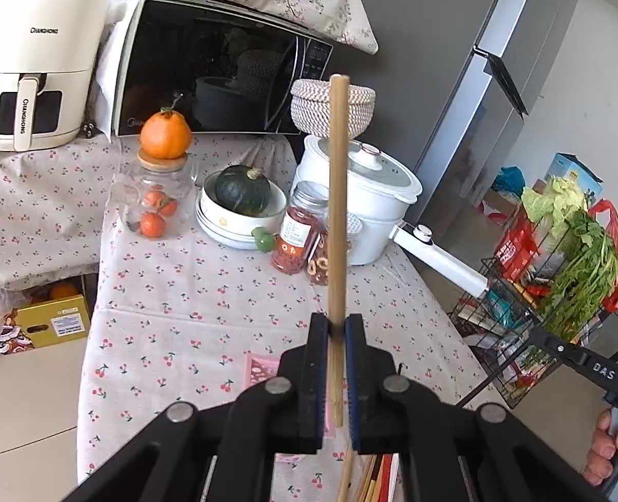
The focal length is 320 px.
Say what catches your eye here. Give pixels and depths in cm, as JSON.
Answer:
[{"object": "wooden chopstick", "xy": [337, 188], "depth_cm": 10.6}, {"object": "desk", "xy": [186, 312], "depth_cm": 39.3}]

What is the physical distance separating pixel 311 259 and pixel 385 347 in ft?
0.610

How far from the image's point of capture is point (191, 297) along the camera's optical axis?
0.414 metres

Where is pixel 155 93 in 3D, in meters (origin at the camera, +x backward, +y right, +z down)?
(-0.448, -0.268, -0.265)

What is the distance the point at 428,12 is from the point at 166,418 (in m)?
0.898

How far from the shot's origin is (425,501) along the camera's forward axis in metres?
0.041

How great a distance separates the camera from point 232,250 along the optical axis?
52.1cm

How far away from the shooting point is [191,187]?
0.502m

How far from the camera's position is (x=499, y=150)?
1021 mm

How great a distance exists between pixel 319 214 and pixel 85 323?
1.818 feet

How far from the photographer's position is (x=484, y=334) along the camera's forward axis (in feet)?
2.052

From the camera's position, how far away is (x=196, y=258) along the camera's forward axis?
0.476 m

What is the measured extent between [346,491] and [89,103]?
0.729 meters

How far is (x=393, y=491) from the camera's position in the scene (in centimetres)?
27.1

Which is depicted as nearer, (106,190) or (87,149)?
(87,149)

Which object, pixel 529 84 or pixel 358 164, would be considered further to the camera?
pixel 529 84

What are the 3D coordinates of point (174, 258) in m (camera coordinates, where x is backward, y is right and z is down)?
(-0.457, -0.207, 0.012)
